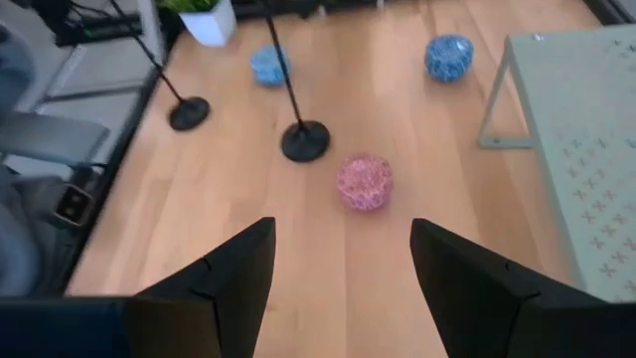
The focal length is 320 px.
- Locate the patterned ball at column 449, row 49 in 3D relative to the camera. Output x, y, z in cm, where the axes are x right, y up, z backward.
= (17.9, 17.1, -43.1)
